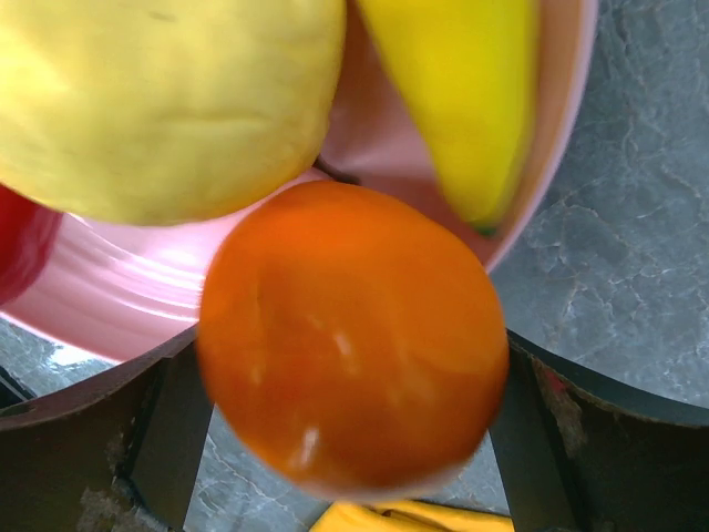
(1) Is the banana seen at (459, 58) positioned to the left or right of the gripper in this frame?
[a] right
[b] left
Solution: [a]
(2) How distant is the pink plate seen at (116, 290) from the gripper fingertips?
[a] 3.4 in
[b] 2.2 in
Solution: [a]
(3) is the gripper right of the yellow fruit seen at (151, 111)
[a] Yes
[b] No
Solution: [a]
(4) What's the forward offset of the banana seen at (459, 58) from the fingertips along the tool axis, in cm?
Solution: 0.9 cm
